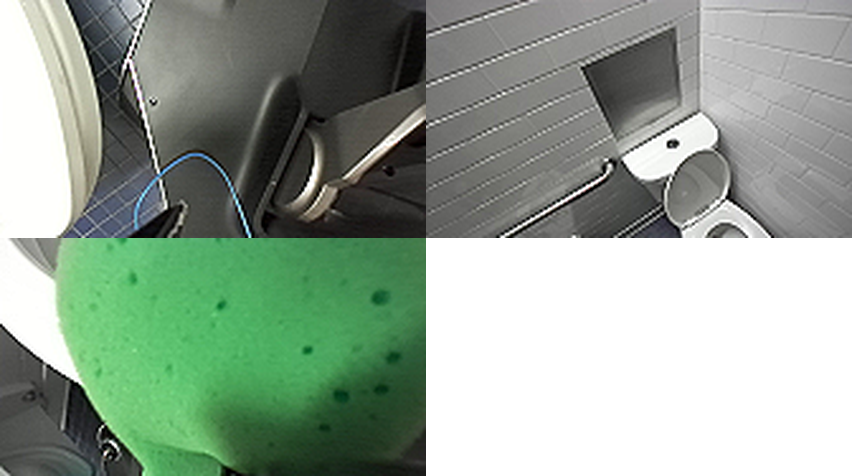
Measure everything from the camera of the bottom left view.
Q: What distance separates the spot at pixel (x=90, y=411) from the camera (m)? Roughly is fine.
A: 0.94 m
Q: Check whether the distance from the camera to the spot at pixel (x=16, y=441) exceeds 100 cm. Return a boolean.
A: false
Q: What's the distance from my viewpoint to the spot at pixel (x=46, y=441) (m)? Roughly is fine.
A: 0.76 m
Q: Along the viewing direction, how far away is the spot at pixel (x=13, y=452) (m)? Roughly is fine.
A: 0.69 m
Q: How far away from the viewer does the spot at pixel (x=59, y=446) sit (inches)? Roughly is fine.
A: 30 in
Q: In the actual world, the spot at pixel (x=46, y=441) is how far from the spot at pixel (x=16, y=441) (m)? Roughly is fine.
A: 0.08 m
